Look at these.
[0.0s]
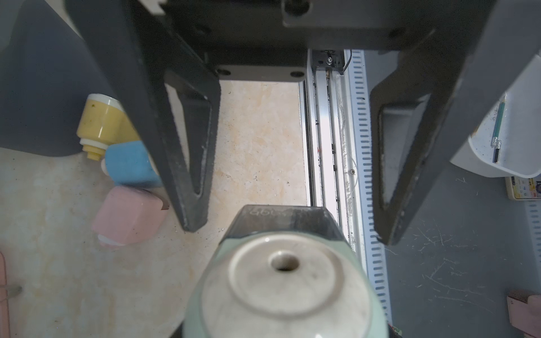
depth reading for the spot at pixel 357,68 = 40.3 cm.
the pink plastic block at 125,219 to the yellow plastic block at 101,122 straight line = 12.8 cm.
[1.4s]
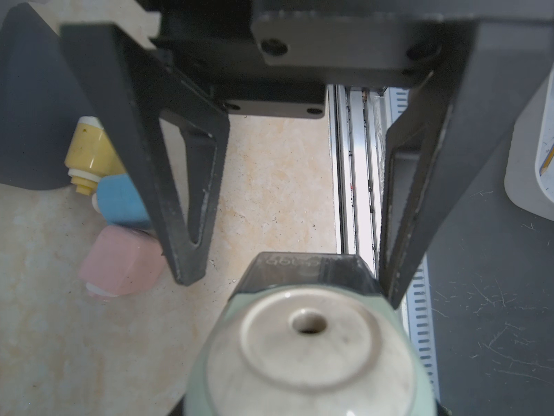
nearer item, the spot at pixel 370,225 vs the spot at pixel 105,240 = The spot at pixel 105,240.
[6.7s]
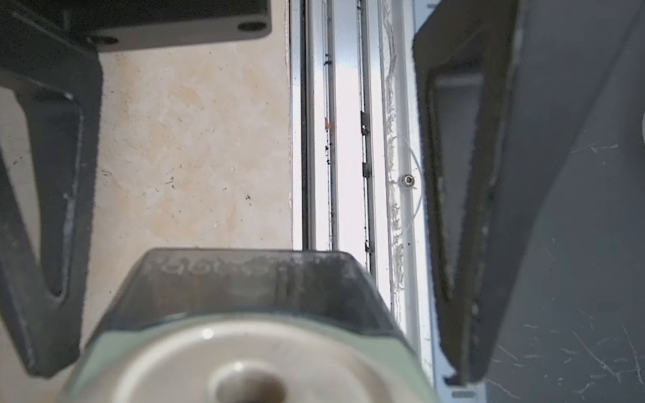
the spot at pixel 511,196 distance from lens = 8.3 cm.
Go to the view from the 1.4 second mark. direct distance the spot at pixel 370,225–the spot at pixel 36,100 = 42.4 cm.
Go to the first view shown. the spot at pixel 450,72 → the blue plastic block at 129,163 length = 32.1 cm.
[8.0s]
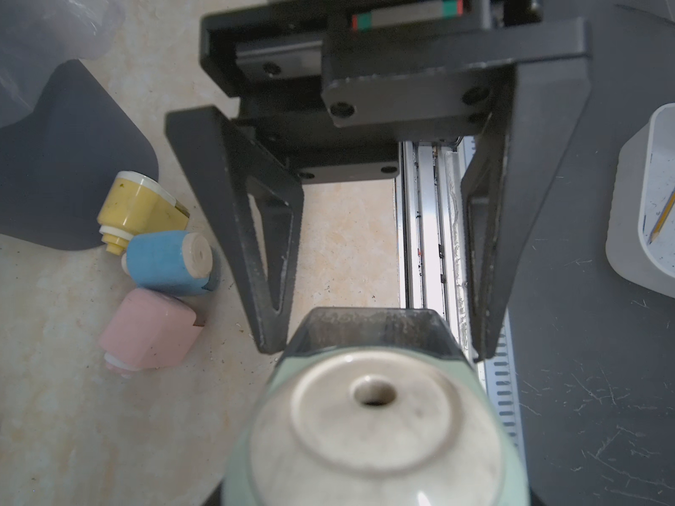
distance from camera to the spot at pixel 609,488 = 29.1 cm.
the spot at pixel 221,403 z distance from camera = 34.1 cm.
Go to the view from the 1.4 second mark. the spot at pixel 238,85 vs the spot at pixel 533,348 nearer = The spot at pixel 238,85.
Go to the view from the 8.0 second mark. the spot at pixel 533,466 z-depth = 30.1 cm.
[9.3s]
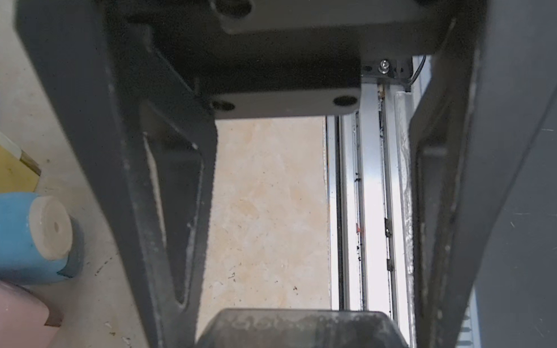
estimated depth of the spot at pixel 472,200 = 7.6 cm.
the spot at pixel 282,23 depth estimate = 9.0 cm.
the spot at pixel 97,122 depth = 8.1 cm.
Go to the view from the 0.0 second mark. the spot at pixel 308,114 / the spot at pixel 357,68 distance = 14.8 cm.
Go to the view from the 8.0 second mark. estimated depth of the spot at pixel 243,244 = 9.8 cm.
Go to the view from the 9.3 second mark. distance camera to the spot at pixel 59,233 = 30.6 cm.
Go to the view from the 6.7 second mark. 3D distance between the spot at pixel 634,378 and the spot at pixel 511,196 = 40.8 cm.
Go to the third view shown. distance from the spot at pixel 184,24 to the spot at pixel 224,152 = 25.4 cm.
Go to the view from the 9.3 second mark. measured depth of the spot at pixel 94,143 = 8.2 cm.
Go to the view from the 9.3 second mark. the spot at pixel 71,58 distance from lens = 8.0 cm.
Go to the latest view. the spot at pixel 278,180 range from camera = 39.6 cm.
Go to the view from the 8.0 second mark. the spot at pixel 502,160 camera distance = 7.7 cm.
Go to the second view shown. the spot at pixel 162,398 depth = 31.8 cm.
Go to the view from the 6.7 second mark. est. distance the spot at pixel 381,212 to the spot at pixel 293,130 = 9.2 cm.
